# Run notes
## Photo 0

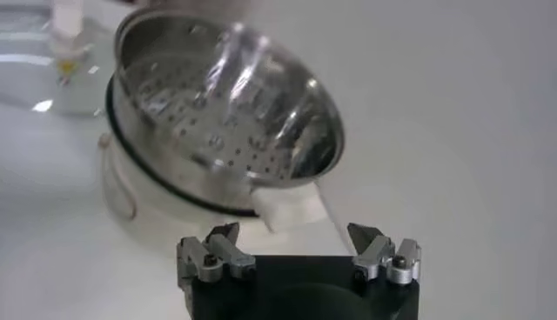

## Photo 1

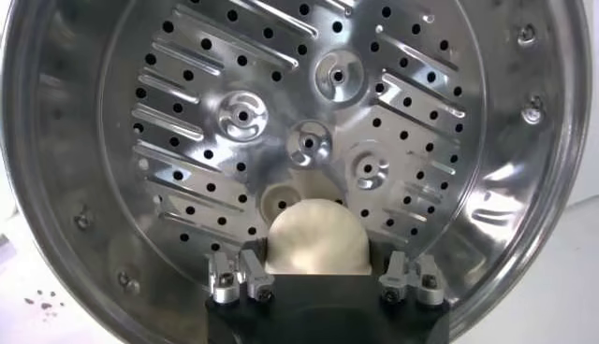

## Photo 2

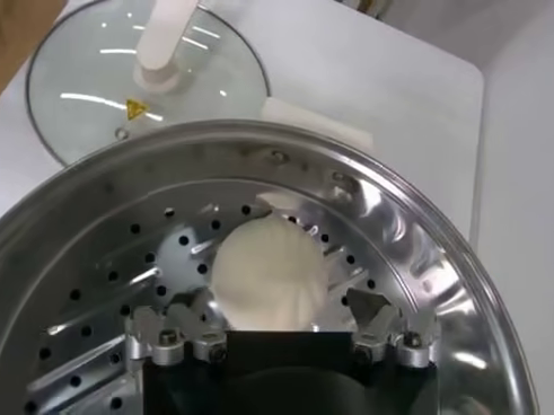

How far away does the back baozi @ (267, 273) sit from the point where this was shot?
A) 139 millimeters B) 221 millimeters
B
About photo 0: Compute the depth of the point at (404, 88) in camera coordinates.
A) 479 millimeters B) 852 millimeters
A
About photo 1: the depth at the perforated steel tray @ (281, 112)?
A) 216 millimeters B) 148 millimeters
A
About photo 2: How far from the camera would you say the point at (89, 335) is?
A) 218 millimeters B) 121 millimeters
A
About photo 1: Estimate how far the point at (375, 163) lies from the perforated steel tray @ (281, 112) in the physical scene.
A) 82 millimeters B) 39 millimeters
A
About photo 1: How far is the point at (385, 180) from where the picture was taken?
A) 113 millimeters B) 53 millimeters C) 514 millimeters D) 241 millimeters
D
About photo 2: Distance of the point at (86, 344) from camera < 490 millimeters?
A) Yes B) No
A
